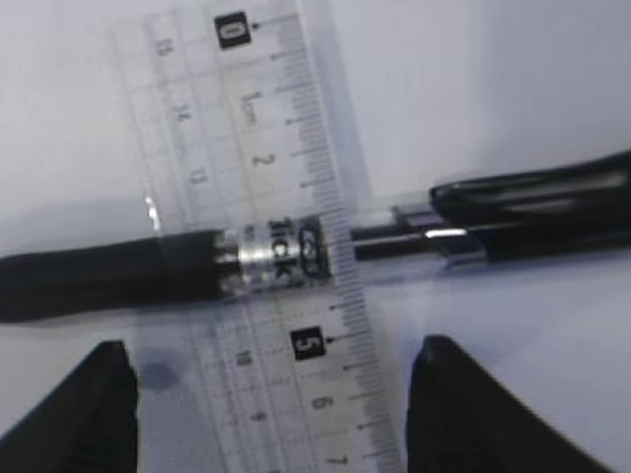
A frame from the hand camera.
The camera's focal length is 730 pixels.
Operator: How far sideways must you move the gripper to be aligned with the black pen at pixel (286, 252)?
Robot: Maybe 0.003 meters to the right.
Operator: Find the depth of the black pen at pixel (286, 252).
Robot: 0.115 meters.
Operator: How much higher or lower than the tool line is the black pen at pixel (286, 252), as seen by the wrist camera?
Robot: That's 0.019 meters up, gripper frame.
